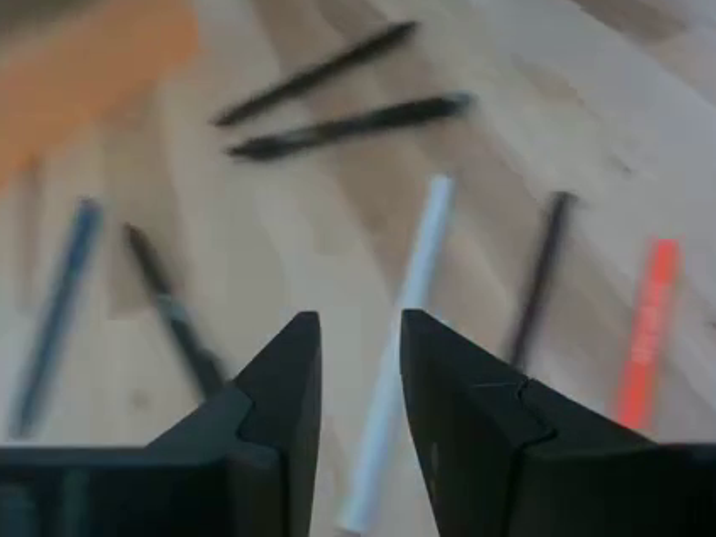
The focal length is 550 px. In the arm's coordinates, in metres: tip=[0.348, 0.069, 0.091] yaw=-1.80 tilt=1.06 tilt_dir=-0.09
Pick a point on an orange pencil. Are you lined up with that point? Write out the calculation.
Orange pencil: pixel (657, 285)
Spot straight below the gripper: (416, 479)
Offset right in the picture ≈ 0.099 m
Offset up in the picture ≈ 0.061 m
Picture right, in the arm's axes = (cos(yaw), sin(yaw)) = (cos(-1.80), sin(-1.80)) = (-0.227, -0.974)
Picture up, in the arm's axes = (-sin(yaw), cos(yaw)) = (0.974, -0.227)
Move = offset right · picture right + offset up · picture up = 0.099 · (-0.227, -0.974) + 0.061 · (0.974, -0.227) = (0.037, -0.110) m
New position = tip + move = (0.348, 0.069) + (0.037, -0.110) = (0.385, -0.041) m
Length of the move = √(0.037² + (-0.110)²) = 0.116 m
Lined up (within 0.02 m)? 0.116 ≥ 0.02, so no
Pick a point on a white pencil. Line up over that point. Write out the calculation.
White pencil: pixel (376, 442)
Spot straight below the gripper: (416, 479)
Offset right in the picture ≈ -0.013 m
Offset up in the picture ≈ 0.012 m
Picture right, in the arm's axes = (cos(yaw), sin(yaw)) = (cos(-1.80), sin(-1.80)) = (-0.227, -0.974)
Picture up, in the arm's axes = (-sin(yaw), cos(yaw)) = (0.974, -0.227)
Move = offset right · picture right + offset up · picture up = -0.013 · (-0.227, -0.974) + 0.012 · (0.974, -0.227) = (0.015, 0.010) m
New position = tip + move = (0.348, 0.069) + (0.015, 0.010) = (0.363, 0.079) m
Length of the move = √(0.015² + 0.010²) = 0.018 m
Lined up already (within 0.02 m)? 0.018 < 0.02, so yes
